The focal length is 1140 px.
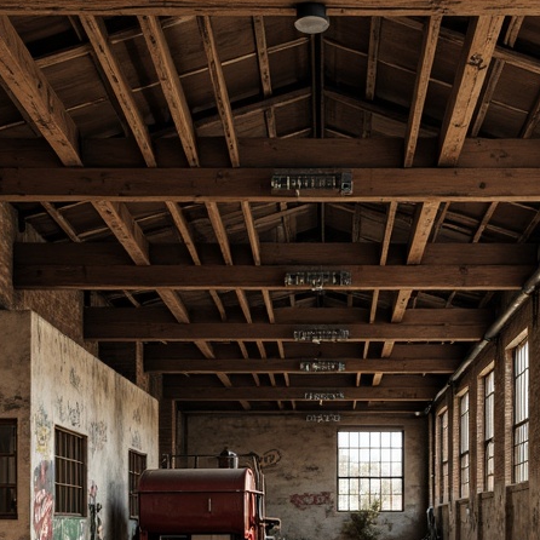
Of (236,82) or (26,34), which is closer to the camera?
(26,34)

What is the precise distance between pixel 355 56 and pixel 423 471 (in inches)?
1182

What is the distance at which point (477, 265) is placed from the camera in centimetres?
2064

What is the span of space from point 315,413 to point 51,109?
1223 inches

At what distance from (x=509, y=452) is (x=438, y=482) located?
48.3ft

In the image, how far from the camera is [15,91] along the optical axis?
1243 cm

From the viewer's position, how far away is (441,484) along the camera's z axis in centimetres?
3951

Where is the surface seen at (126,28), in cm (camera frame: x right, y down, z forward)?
(-164, -277, 1356)

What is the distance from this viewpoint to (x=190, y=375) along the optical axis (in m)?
37.5

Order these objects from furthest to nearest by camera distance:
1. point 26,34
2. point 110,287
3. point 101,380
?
1. point 101,380
2. point 110,287
3. point 26,34

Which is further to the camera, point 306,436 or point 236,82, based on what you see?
point 306,436

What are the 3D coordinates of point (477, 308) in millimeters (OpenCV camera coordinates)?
(5046, 925, 27435)

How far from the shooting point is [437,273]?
2019 cm

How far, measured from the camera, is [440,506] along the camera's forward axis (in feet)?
128

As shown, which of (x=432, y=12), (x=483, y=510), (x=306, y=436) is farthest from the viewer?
(x=306, y=436)

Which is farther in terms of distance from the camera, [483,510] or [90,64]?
[483,510]

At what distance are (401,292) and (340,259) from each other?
3265 millimetres

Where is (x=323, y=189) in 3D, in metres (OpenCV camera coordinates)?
(0.70, -1.03, 14.82)

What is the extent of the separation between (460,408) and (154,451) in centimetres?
961

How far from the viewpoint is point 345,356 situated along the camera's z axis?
33.6 meters

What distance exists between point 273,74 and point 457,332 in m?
11.4

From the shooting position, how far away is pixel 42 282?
1952 centimetres

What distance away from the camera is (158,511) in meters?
23.6
